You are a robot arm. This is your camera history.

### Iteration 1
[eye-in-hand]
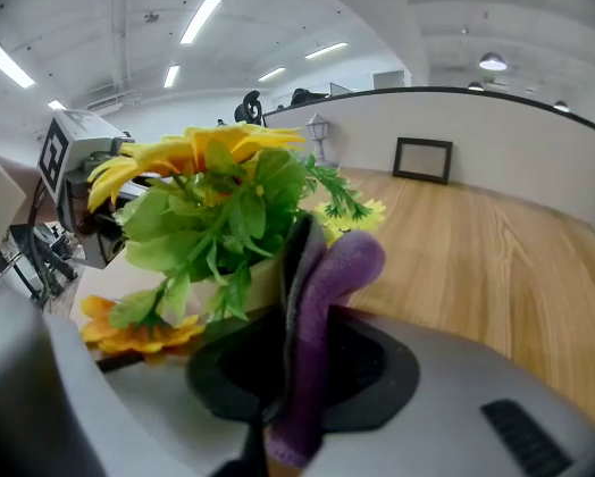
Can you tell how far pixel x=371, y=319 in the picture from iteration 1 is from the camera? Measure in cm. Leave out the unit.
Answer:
7.8
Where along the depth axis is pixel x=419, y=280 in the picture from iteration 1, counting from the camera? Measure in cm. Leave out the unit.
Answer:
15.4

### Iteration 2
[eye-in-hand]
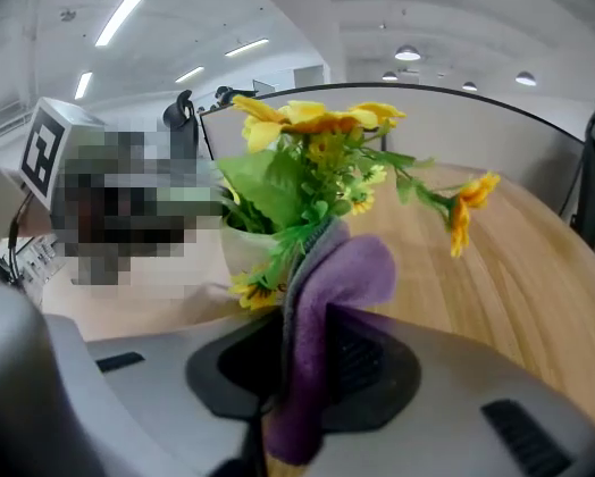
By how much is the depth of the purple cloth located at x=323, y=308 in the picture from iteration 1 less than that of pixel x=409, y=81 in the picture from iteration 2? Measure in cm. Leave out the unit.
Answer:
336.2
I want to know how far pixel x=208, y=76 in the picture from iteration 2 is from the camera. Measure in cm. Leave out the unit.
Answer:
357.9
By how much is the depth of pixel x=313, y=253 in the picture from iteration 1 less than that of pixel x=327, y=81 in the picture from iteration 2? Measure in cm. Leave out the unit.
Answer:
311.0
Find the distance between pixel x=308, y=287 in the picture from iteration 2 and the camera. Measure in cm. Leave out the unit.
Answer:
9.4
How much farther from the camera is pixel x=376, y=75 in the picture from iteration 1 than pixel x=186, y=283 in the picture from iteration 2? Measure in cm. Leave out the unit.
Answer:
274.5
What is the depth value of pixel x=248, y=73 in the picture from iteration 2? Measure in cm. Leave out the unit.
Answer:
343.6
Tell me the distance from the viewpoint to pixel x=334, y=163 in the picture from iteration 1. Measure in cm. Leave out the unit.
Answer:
57.4
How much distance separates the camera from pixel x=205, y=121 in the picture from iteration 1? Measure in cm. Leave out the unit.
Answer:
427.2
